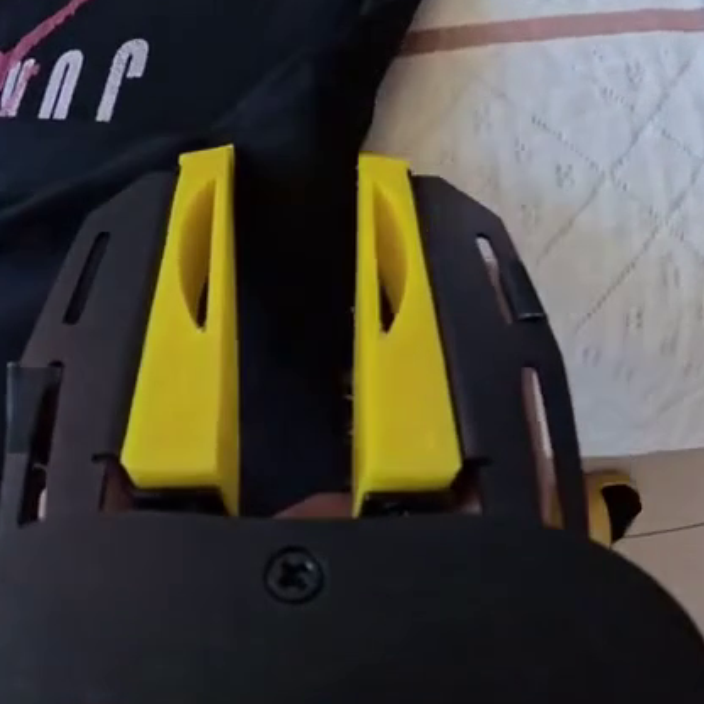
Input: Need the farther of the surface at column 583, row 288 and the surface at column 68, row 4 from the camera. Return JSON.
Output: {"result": "surface at column 68, row 4"}
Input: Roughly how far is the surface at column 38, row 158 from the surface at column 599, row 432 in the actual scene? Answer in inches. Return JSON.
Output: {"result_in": 11.9}
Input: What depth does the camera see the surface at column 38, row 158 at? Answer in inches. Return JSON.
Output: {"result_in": 7.8}
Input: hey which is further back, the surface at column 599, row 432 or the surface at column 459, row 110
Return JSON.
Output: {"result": "surface at column 599, row 432"}
